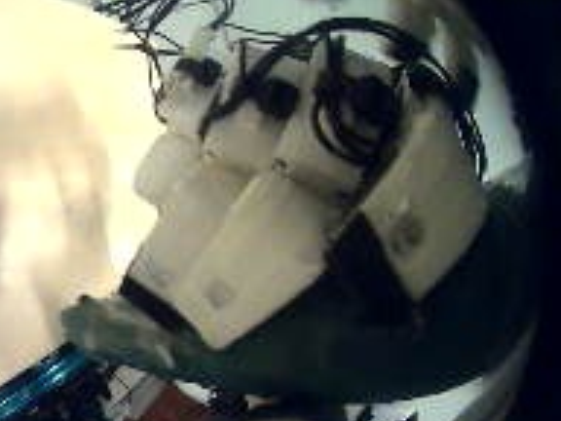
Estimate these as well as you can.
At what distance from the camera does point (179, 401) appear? around 111cm
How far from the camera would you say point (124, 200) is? around 42cm
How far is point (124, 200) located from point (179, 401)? around 157cm
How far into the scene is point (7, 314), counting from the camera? around 11cm
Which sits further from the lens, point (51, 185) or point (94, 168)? point (94, 168)
